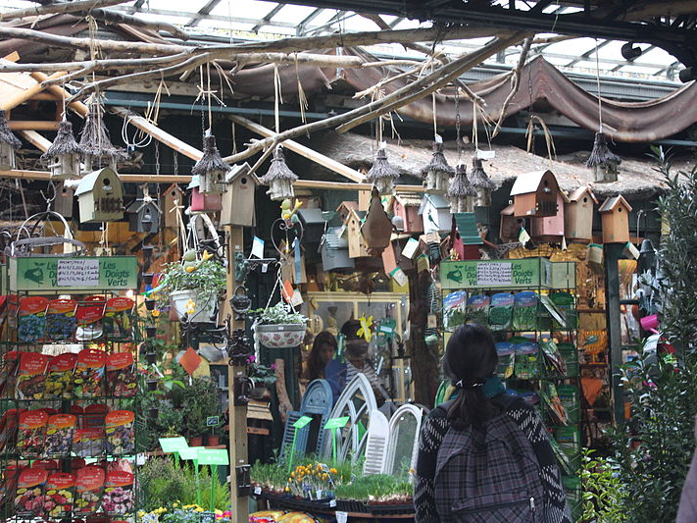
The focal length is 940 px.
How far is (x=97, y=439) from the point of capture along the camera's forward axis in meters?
4.80

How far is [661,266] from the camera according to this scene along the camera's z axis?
4.11m

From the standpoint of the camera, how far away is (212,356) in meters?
6.35

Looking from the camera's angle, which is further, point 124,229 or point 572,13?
point 124,229

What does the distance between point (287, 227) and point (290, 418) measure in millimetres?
2035

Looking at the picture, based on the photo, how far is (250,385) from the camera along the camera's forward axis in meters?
5.58

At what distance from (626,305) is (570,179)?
1.92 metres

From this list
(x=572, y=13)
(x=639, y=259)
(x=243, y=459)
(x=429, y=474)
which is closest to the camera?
(x=429, y=474)

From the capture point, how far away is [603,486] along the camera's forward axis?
582 centimetres

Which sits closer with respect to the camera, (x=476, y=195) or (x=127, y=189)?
(x=476, y=195)

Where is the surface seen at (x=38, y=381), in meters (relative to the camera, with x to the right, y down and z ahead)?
(-1.58, 0.61, 4.77)

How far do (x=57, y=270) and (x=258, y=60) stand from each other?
196 centimetres

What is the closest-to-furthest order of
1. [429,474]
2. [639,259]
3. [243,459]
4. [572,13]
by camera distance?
[429,474] → [572,13] → [243,459] → [639,259]

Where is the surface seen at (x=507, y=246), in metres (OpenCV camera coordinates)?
(1.26, -0.12, 7.45)

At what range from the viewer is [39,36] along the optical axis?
606cm

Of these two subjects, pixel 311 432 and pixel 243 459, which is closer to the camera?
pixel 243 459

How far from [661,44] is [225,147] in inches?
206

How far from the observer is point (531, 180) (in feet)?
21.0

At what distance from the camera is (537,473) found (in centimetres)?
320

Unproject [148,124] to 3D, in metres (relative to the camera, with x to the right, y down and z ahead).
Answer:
(-1.58, -1.09, 7.41)

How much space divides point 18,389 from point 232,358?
4.14ft

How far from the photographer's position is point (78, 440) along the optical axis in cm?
478

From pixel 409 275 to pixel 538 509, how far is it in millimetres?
5383
